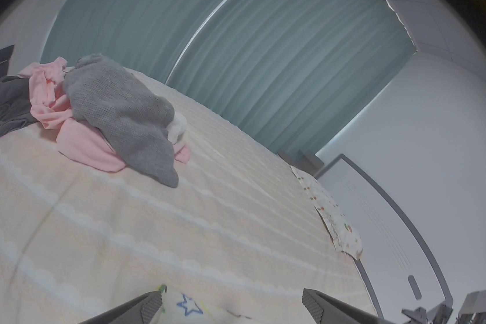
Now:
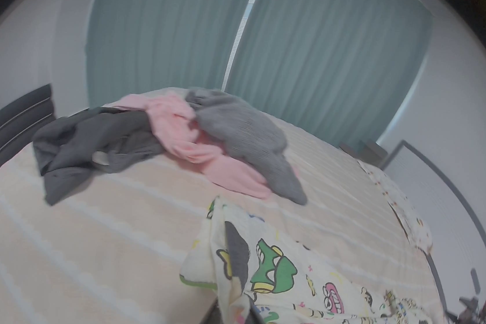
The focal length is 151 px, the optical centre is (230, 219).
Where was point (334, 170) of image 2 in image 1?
[253, 166]
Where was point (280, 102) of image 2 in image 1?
[224, 100]
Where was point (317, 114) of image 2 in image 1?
[259, 117]
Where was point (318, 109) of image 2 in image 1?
[261, 113]
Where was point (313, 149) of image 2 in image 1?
[236, 144]
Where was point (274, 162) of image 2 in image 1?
[118, 125]
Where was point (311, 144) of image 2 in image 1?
[239, 140]
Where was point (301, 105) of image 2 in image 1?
[245, 105]
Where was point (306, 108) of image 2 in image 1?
[249, 110]
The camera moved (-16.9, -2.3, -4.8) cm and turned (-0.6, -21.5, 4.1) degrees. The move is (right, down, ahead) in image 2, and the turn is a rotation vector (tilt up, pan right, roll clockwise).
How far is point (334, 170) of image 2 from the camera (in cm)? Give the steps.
Match in image 1: (253, 166)
Lens distortion: too large to triangulate
Depth by eye ≈ 56.8 cm
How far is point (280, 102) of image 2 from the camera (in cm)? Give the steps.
Match in image 1: (224, 100)
Lens distortion: too large to triangulate
Depth by eye ≈ 108.0 cm
